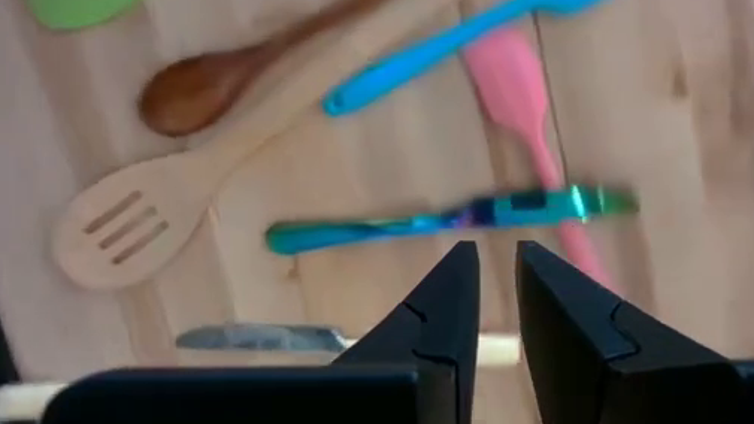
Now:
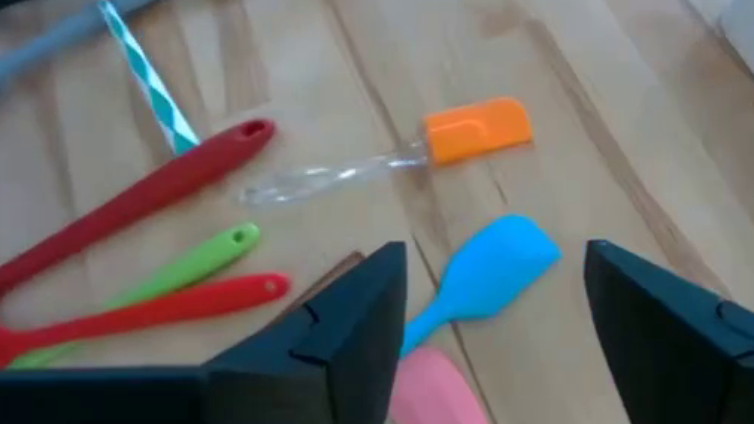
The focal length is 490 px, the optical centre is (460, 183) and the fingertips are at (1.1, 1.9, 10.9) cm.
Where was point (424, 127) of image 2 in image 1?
out of view
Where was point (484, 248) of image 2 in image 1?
out of view
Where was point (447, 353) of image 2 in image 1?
[525, 34]
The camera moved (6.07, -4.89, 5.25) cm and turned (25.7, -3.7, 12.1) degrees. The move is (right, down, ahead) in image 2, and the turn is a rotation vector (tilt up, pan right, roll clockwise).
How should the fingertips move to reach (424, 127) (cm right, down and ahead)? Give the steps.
Same point in image 1: out of view, so can't triangulate
Depth ≈ 29.4 cm
Right of the camera = (x - centre x) * depth / focal length = (424 - 460) * 29.4 / 490 = -2.2 cm
Down from the camera = (y - centre y) * depth / focal length = (127 - 183) * 29.4 / 490 = -3.4 cm
Offset = (right, down, depth) - fingertips = (-2.2, -3.4, 29.4) - (1.1, 1.9, 10.9) = (-3.3, -5.3, 18.5) cm
Is that point where the fingertips would close? no
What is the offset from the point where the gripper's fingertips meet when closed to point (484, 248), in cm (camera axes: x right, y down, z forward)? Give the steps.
Same point in image 1: out of view, so can't triangulate
Depth ≈ 26.6 cm
Right of the camera = (x - centre x) * depth / focal length = (484 - 460) * 26.6 / 490 = 1.3 cm
Down from the camera = (y - centre y) * depth / focal length = (248 - 183) * 26.6 / 490 = 3.5 cm
Offset = (right, down, depth) - fingertips = (1.3, 3.5, 26.6) - (1.1, 1.9, 10.9) = (0.2, 1.6, 15.7) cm
Is that point where the fingertips would close? no
